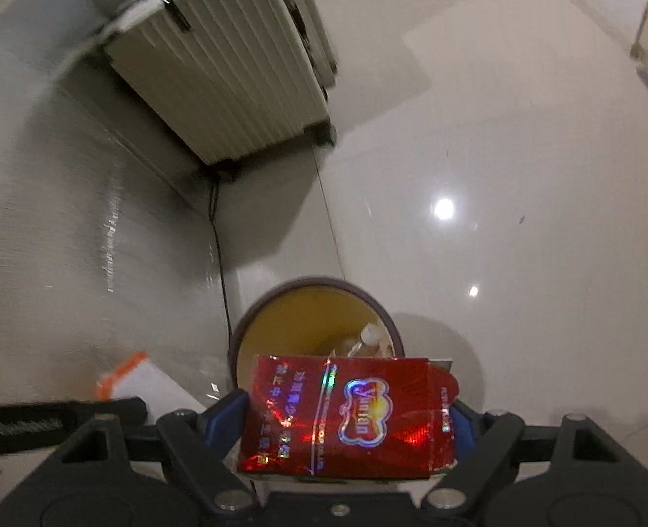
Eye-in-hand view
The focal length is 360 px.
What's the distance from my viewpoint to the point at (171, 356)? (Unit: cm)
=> It's 55.6 centimetres away.
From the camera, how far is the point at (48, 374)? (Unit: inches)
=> It's about 12.2 inches away.
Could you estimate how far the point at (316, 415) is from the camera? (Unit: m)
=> About 0.110 metres.
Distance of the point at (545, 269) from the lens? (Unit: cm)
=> I'd say 63.6 centimetres.
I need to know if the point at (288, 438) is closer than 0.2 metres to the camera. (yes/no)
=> yes
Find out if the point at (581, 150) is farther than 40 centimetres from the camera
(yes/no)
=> yes
